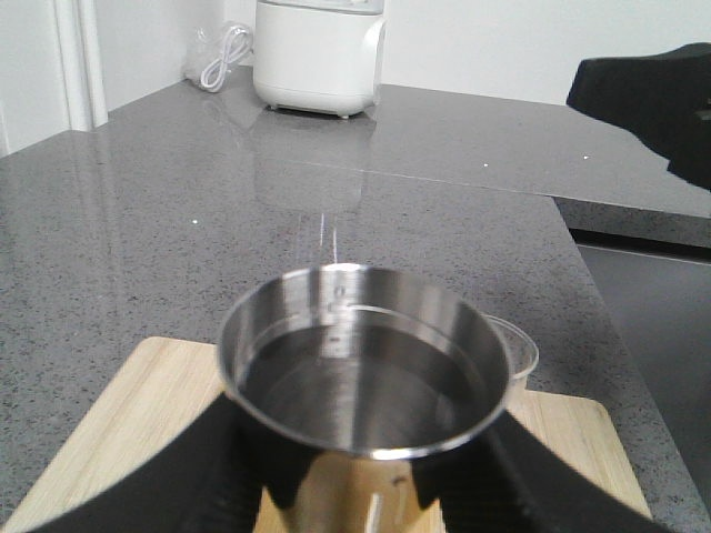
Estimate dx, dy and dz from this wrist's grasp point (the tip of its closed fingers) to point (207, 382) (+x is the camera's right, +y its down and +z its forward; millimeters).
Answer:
(-82, 43, 188)

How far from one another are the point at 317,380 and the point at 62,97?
71.1 cm

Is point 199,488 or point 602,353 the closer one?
point 199,488

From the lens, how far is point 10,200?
1.695 ft

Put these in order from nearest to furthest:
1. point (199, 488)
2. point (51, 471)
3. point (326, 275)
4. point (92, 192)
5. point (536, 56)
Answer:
point (199, 488), point (326, 275), point (51, 471), point (92, 192), point (536, 56)

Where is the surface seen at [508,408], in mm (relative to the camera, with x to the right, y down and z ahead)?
(86, 92, 311)

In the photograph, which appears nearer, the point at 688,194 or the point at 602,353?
the point at 602,353

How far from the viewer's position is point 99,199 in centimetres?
54.0

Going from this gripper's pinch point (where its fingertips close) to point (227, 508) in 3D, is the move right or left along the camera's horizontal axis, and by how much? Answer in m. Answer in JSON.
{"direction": "left", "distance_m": 0.017}

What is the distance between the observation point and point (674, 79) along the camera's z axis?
24.4 cm

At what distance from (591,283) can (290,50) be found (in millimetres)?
580

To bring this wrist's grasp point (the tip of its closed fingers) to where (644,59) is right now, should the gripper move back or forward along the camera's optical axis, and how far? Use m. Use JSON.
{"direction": "forward", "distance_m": 0.122}

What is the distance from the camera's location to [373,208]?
595mm

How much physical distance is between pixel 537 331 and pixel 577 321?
0.04 m

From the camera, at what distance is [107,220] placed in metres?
0.50

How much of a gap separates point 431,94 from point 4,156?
32.22 inches

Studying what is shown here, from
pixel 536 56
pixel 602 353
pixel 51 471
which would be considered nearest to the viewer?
pixel 51 471

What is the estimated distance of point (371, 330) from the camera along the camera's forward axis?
111mm

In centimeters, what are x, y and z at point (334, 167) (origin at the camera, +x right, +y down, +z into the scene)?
(-2.7, -9.9, 70.1)

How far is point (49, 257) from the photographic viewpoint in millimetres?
435

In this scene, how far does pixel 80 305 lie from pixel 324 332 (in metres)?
0.33

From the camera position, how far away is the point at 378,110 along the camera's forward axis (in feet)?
3.28

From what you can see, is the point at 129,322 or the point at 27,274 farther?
the point at 27,274

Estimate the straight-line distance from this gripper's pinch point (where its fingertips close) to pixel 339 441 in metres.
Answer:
0.009

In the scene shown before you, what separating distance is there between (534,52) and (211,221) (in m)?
0.91

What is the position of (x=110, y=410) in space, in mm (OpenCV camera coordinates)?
(-124, 84, 278)

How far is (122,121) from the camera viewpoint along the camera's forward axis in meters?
0.77
